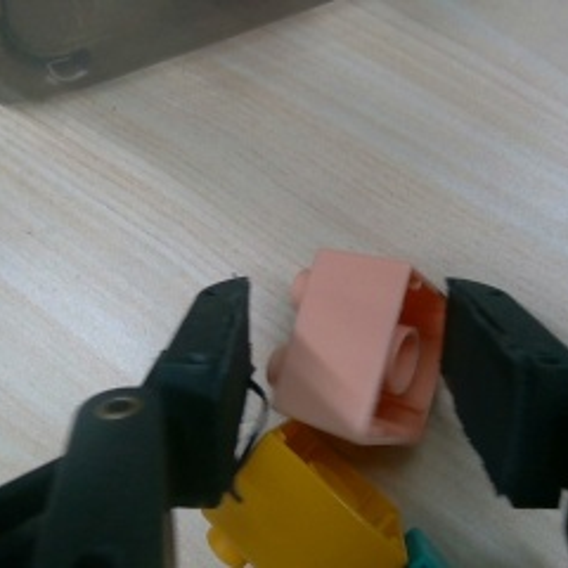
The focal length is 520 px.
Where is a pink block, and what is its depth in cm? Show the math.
Location: (351, 372)
Endpoints: (334, 435), (389, 259)
Apparent span = √((389 - 334)² + (435 - 259)²) = 184 px
Real span ≈ 3.0 cm
Distance from the camera = focal length × real span / apparent span = 520 × 3.0 / 184 = 8.5 cm
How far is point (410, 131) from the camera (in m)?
0.13
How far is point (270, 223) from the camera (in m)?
0.13
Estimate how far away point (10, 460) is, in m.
0.13
